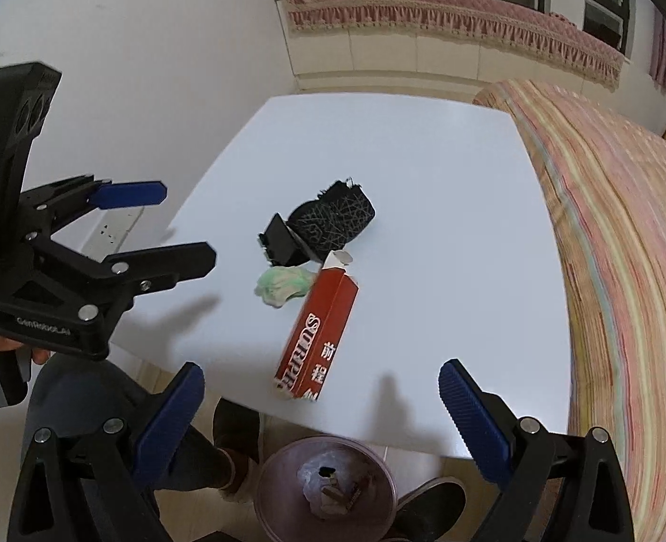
| point x=339, y=244 range from camera | 19 cm. |
| point x=397, y=92 range from camera | 133 cm. |
| point x=185, y=251 range from camera | 12 cm. |
